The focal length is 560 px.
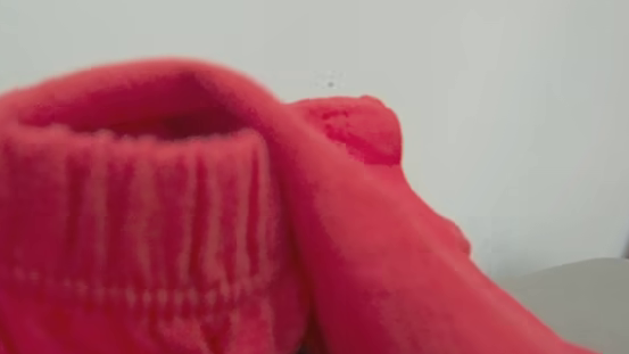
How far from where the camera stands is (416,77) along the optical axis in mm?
636

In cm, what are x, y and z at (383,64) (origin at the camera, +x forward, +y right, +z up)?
(60.4, 6.8, 11.6)

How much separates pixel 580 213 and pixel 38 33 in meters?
0.827

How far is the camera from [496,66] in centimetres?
69.6

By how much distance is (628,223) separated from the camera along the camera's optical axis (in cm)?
103.5

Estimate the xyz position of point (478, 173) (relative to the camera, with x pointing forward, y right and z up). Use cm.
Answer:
(74.6, 20.5, 0.3)

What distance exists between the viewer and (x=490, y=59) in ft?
2.259

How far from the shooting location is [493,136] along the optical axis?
2.421 feet

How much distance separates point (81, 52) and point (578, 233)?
0.820 m

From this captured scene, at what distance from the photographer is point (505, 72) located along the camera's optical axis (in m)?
0.707

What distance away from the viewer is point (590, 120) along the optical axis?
846 mm

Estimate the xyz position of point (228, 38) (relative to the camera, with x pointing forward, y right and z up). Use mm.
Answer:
(495, -78, 122)

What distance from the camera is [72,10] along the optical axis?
1.365 ft

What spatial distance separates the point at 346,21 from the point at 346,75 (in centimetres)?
5.2

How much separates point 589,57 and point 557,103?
0.072 meters

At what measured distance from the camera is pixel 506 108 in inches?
28.92
